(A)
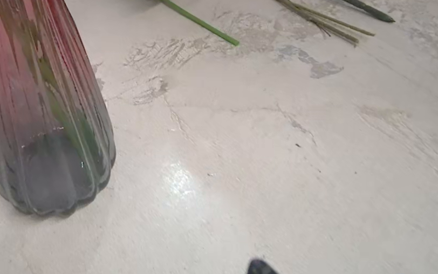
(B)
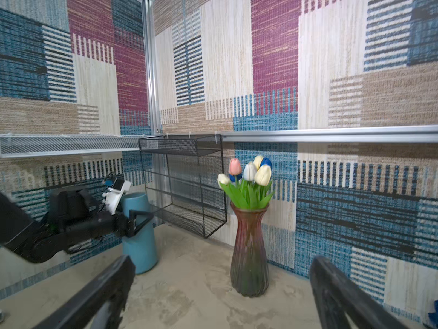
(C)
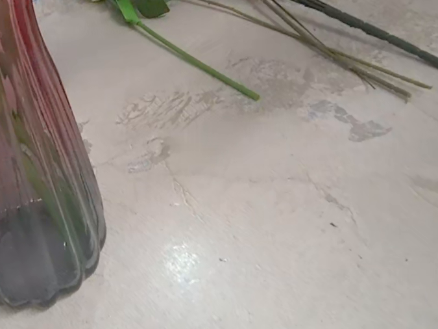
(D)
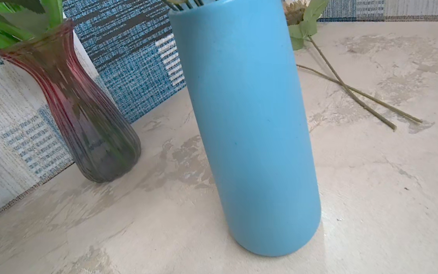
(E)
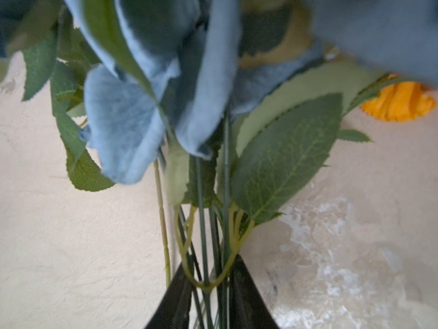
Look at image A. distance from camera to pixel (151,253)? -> 266mm
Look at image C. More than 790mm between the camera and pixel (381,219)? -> no
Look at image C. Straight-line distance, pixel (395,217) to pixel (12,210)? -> 247mm
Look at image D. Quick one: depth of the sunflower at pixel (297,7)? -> 640mm
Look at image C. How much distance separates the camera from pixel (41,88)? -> 197mm
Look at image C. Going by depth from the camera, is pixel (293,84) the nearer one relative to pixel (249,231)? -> no
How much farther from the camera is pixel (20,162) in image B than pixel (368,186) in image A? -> 232mm
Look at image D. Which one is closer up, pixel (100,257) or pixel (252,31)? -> pixel (252,31)
